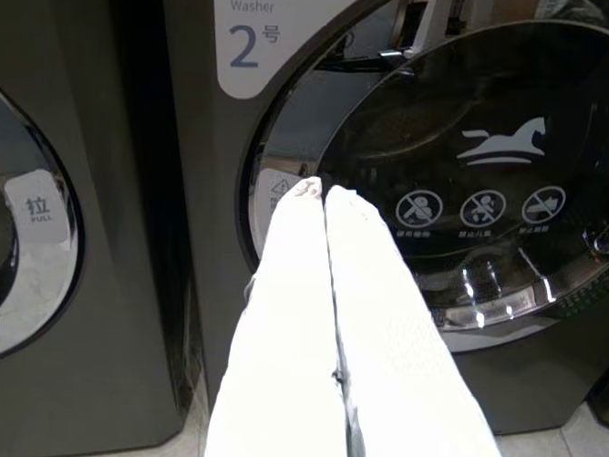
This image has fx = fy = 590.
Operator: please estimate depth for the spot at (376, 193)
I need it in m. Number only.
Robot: 0.67
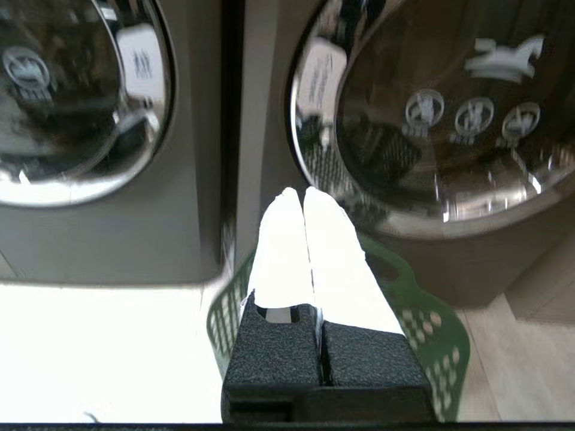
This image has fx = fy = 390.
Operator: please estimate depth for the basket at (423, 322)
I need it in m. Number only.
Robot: 0.71
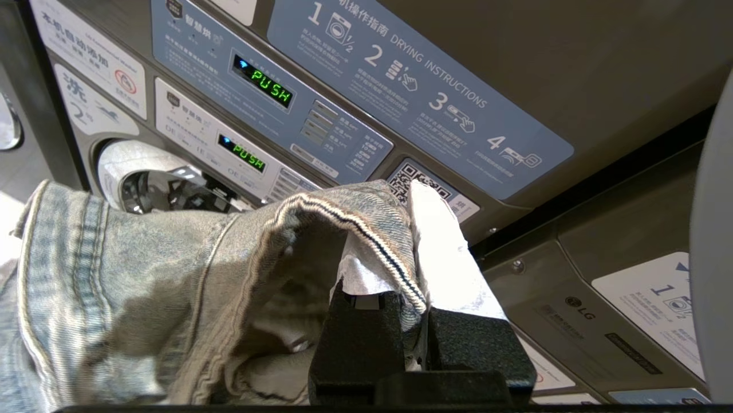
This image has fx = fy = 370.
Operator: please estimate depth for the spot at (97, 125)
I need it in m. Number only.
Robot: 0.61
